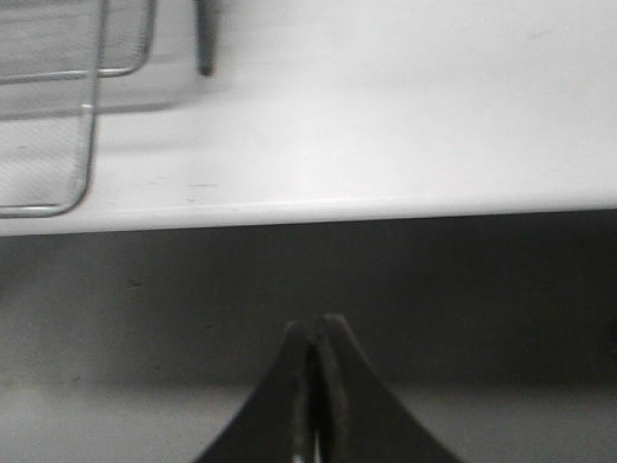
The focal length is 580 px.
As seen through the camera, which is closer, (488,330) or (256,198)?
(256,198)

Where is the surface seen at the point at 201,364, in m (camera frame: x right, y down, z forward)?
(-0.204, 0.254, 1.126)

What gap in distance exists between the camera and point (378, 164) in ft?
1.286

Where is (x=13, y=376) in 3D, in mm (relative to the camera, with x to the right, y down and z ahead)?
(-589, 288, 1182)

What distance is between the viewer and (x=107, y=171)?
42.1 cm

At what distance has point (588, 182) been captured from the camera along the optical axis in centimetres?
36.8

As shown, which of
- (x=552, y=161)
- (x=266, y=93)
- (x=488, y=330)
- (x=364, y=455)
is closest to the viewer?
(x=364, y=455)

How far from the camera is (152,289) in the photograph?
1.185 m

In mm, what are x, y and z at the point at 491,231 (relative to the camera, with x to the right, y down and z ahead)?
(344, 0, 1094)

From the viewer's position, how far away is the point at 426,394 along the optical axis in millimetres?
1030

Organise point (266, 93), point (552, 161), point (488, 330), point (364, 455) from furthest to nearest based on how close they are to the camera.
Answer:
1. point (488, 330)
2. point (266, 93)
3. point (552, 161)
4. point (364, 455)

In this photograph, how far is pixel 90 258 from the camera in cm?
122.6

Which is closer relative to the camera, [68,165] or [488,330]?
[68,165]

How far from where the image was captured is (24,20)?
45.9cm

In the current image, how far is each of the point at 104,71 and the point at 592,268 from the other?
36.86 inches

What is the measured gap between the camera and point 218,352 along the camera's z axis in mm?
1126

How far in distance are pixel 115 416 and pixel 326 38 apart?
930mm

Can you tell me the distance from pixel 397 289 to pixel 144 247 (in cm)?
52.7

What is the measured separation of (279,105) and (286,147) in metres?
0.035

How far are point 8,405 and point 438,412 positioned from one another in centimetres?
82.6

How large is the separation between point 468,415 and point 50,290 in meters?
0.858

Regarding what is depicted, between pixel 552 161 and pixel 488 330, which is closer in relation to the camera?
pixel 552 161

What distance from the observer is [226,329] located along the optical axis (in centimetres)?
113.7
